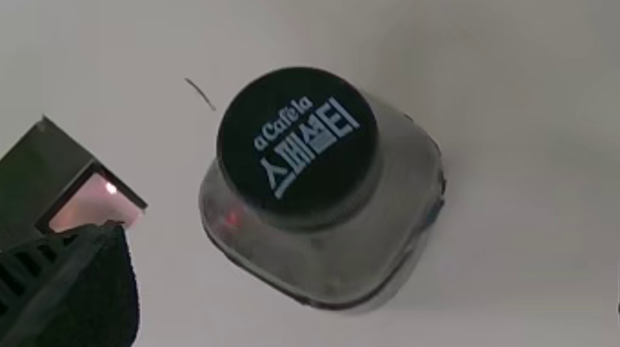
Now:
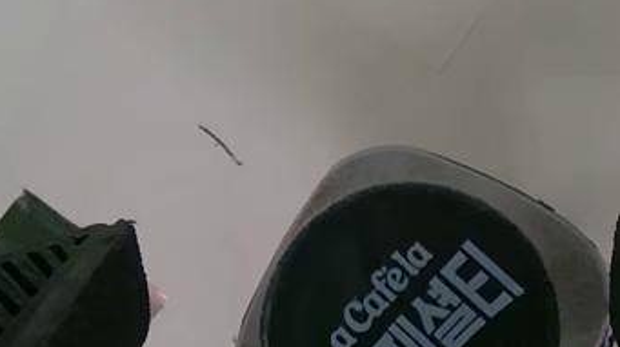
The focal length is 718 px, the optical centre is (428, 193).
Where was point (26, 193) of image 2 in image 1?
[44, 119]
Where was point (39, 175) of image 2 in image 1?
[54, 107]
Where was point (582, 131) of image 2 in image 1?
[478, 106]
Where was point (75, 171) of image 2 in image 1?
[83, 106]
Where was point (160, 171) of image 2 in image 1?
[150, 111]
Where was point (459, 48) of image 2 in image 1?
[389, 36]
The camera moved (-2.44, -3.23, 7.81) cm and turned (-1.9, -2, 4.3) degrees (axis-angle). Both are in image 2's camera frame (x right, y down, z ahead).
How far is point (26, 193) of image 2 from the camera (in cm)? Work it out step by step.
In image 1: (44, 119)
Lens distortion: small
Corrected for the turn = (44, 119) rotated by (1.9, 2, -4.3) degrees = (69, 124)
Shift in y = 124 - 193 = -69 px
Pixels from centre = 124 - 193 = -69 px
Depth = (focal length * move down - pixels from centre * move ahead) / shift = (718 * (-3.23) - (-69) * 7.81) / (-69) = (-2319.14 - (-538.89)) / (-69) = -1780.25 / (-69) = 25.8 cm
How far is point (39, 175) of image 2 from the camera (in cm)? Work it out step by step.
In image 1: (54, 107)
Lens distortion: small
Corrected for the turn = (54, 107) rotated by (1.9, 2, -4.3) degrees = (78, 112)
Shift in y = 112 - 175 = -63 px
Pixels from centre = 112 - 193 = -81 px
Depth = (focal length * move down - pixels from centre * move ahead) / shift = (718 * (-3.23) - (-81) * 7.81) / (-63) = (-2319.14 - (-632.61)) / (-63) = -1686.53 / (-63) = 26.8 cm
